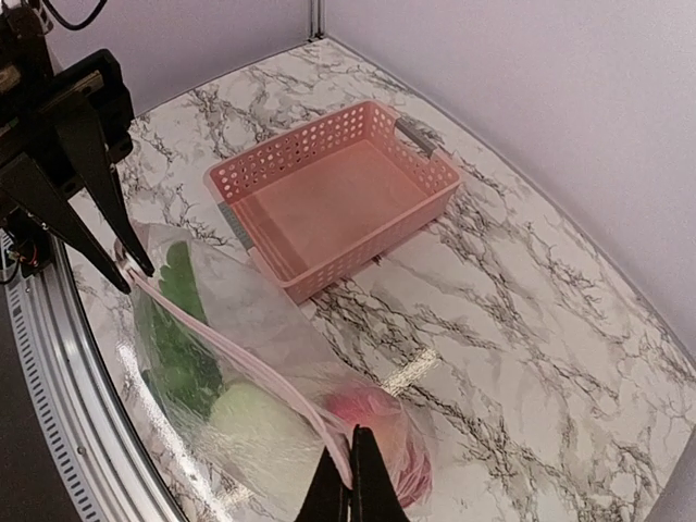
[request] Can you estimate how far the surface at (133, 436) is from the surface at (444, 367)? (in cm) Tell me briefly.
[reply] Around 39.2 centimetres.
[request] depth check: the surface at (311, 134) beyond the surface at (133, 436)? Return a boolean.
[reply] True
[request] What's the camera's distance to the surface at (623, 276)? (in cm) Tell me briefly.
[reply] 50.6 centimetres or so.
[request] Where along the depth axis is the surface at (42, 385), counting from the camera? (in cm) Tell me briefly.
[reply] Approximately 38.7 centimetres.
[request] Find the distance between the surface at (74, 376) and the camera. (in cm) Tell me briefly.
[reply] Roughly 40.0 centimetres.
